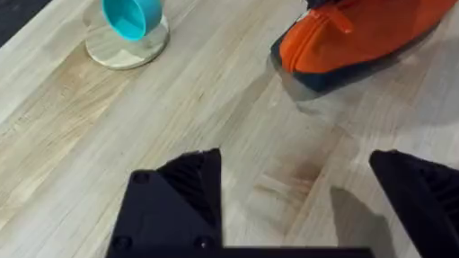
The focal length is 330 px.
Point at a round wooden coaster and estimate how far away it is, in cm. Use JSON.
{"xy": [121, 54], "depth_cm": 37.9}
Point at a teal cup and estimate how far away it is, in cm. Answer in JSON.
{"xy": [131, 2], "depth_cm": 33.6}
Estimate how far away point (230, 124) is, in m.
0.339
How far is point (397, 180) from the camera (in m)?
0.156
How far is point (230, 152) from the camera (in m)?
0.326
